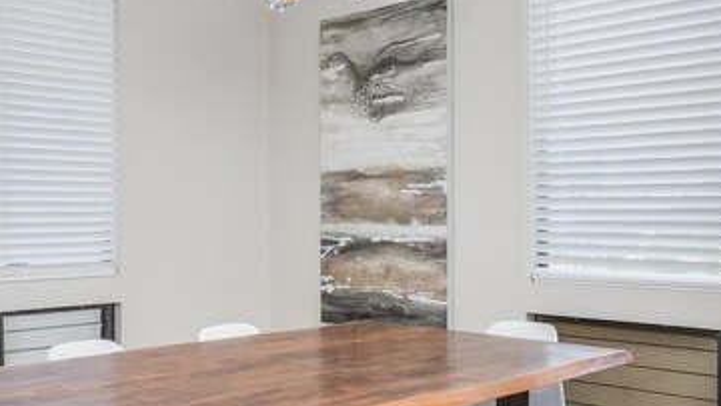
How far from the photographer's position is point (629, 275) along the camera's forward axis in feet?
11.3

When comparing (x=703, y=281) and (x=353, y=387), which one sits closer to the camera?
(x=353, y=387)

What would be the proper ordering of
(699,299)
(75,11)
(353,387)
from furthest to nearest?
(75,11), (699,299), (353,387)

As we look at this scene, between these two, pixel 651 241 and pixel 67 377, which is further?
pixel 651 241

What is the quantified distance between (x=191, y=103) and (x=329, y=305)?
4.38 feet

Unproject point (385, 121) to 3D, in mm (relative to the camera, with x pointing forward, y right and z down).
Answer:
(4215, 118, -414)

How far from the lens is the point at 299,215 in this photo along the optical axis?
4639 millimetres

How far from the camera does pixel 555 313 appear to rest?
3.61 metres

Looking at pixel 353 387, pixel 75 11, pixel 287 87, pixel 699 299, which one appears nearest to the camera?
pixel 353 387

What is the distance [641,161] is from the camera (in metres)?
3.44

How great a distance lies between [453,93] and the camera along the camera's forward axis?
157 inches

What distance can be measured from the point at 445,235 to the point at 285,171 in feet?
3.85

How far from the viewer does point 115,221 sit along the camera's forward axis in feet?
13.1

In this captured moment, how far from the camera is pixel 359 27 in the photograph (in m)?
4.32

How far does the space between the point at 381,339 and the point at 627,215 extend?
1.23 metres

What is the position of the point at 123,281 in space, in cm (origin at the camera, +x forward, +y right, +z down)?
(400, -120, 40)

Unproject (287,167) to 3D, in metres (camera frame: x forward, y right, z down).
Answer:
(4.71, -0.43, -0.21)

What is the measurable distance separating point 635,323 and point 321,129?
1.95 meters

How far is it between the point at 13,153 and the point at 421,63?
2.00 meters

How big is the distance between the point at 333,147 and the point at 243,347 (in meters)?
2.01

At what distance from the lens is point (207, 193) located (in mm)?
4447

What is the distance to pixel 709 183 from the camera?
327 centimetres

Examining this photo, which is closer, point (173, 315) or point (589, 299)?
point (589, 299)
